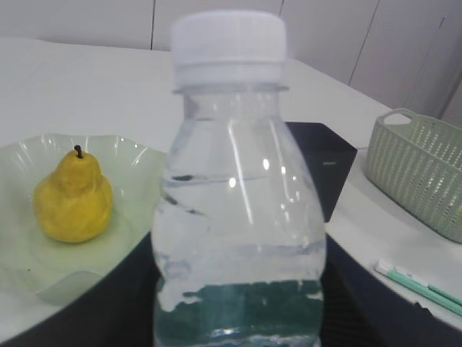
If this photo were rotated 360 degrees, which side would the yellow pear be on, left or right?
left
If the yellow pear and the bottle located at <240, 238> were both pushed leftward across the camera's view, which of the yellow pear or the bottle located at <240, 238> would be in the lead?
the yellow pear
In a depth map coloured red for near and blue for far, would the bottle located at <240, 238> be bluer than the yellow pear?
no
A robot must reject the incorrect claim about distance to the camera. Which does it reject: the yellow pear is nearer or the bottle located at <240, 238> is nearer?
the yellow pear is nearer
